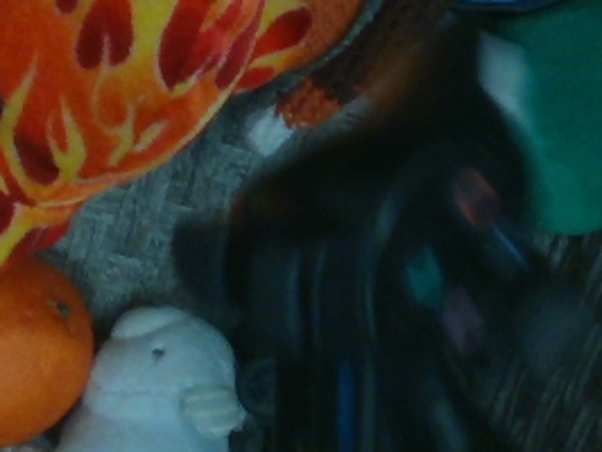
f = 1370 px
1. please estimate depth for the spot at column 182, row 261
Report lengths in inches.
22.1
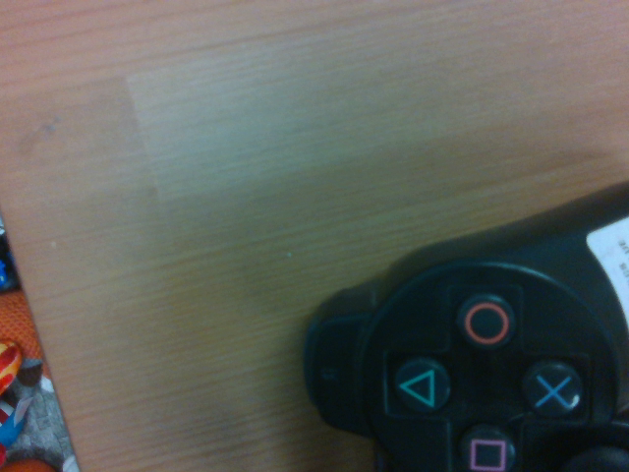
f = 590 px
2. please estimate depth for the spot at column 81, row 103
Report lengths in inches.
4.9
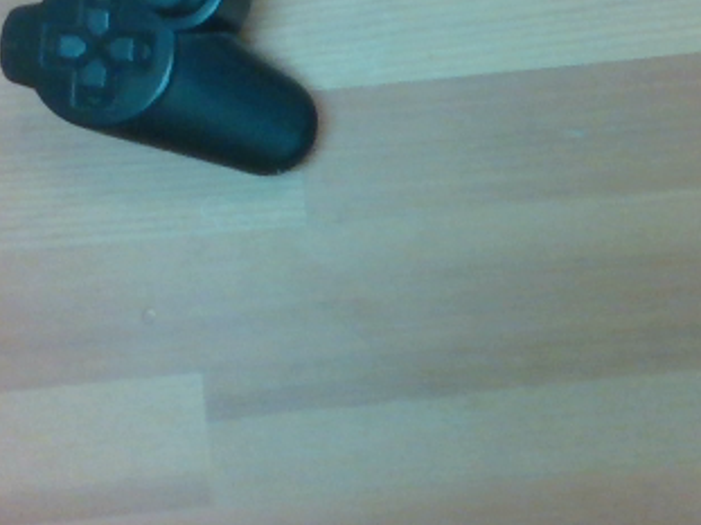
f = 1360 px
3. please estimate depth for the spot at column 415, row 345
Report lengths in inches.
18.5
